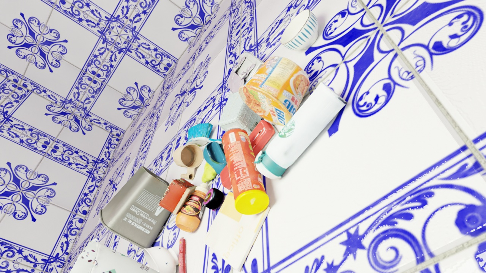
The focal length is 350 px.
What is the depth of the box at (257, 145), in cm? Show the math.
Opposite edges: (270, 123), (222, 185)
True size across the view: about 20.4 cm
Apparent size = sqrt((270 - 222)^2 + (185 - 123)^2) = 78 px
Distance from the camera = focal length * true size / apparent size = 350 * 20.4 / 78 = 91.5 cm
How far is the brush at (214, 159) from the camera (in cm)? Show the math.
Opposite edges: (206, 144), (225, 166)
True size across the view: about 8.2 cm
Apparent size = sqrt((225 - 206)^2 + (166 - 144)^2) = 29 px
Distance from the camera = focal length * true size / apparent size = 350 * 8.2 / 29 = 99.0 cm
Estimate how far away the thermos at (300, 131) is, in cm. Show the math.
Opposite edges: (334, 92), (261, 174)
True size across the view: about 22.8 cm
Apparent size = sqrt((334 - 261)^2 + (174 - 92)^2) = 110 px
Distance from the camera = focal length * true size / apparent size = 350 * 22.8 / 110 = 72.5 cm
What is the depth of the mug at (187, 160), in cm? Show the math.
Opposite edges: (188, 144), (188, 180)
True size across the view: about 12.6 cm
Apparent size = 180 - 144 = 36 px
Distance from the camera = focal length * true size / apparent size = 350 * 12.6 / 36 = 122.5 cm
